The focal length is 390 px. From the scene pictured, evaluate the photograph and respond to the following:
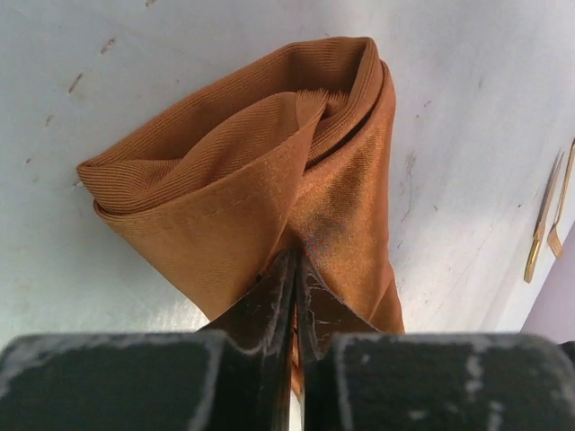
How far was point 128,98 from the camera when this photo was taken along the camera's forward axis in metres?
0.096

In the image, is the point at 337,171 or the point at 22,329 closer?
the point at 22,329

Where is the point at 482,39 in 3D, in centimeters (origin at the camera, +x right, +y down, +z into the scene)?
(10.4, -9.3, 20.1)

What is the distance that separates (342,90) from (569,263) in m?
0.734

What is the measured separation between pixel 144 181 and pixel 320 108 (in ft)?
0.181

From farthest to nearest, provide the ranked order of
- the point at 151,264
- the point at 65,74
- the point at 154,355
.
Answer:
the point at 151,264 → the point at 65,74 → the point at 154,355

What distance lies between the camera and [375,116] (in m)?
0.129

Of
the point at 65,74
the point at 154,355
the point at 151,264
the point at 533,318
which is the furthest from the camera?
the point at 533,318

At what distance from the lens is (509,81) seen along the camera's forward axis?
9.61 inches

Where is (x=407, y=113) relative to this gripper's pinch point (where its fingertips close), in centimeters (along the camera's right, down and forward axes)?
(5.4, -6.6, 3.1)

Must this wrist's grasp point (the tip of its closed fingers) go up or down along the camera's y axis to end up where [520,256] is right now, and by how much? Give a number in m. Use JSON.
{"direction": "down", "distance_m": 0.031}

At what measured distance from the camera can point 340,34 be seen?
13.4 centimetres

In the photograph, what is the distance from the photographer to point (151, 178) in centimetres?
10.0

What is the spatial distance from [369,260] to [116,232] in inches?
4.15

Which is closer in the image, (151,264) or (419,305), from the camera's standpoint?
(151,264)

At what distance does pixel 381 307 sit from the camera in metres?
0.203

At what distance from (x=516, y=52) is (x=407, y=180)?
0.119 meters

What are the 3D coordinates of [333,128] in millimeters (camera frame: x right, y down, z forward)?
(15, -28, 123)

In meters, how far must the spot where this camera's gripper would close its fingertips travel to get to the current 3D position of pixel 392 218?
0.082

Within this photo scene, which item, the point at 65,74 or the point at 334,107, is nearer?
the point at 65,74

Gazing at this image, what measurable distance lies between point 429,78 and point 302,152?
0.105 metres

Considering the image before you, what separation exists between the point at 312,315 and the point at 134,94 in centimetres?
6.9

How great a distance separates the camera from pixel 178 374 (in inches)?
1.28

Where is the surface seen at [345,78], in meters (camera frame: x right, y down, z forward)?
(0.019, -0.044, 0.123)

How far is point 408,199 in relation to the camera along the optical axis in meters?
0.212

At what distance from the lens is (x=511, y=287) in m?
0.491

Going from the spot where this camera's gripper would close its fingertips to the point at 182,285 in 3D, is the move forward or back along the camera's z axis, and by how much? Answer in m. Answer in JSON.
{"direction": "back", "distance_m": 0.033}
